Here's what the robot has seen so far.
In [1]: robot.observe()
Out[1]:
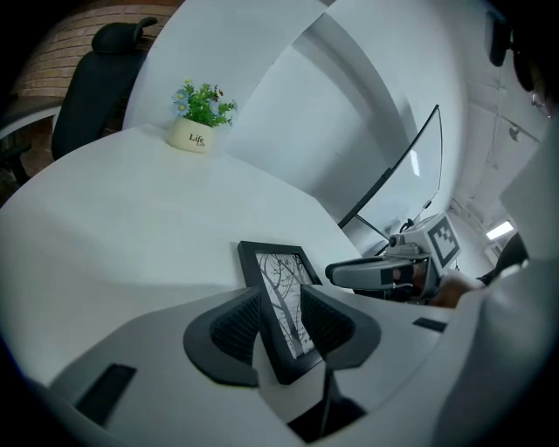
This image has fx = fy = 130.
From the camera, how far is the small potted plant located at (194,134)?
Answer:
25.9 cm
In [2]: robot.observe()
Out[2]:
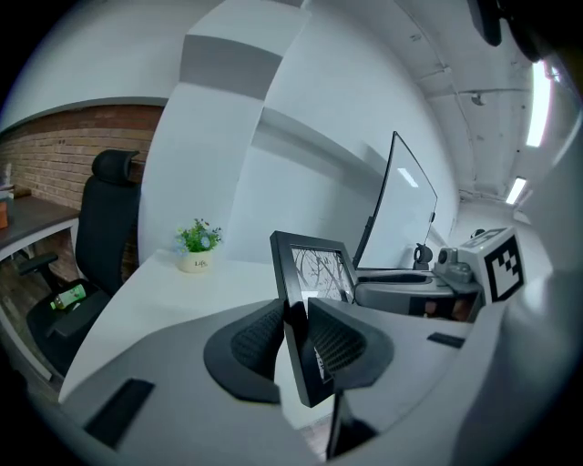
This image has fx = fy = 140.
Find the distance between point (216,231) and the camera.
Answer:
46.1 cm
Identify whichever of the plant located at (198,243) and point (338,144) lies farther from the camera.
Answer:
point (338,144)
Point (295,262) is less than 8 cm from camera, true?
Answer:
no
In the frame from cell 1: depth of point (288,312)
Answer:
12.5 cm
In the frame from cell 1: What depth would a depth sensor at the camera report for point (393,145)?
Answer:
76.8 cm
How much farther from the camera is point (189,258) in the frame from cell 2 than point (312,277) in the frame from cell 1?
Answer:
20.5 cm
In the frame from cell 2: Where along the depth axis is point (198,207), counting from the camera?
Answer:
48.8 cm
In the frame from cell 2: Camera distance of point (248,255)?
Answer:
80.3 cm
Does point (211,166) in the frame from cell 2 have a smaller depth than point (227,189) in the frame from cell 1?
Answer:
no
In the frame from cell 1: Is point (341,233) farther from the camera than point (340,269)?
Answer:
yes
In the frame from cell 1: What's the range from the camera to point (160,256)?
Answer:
9.6 cm
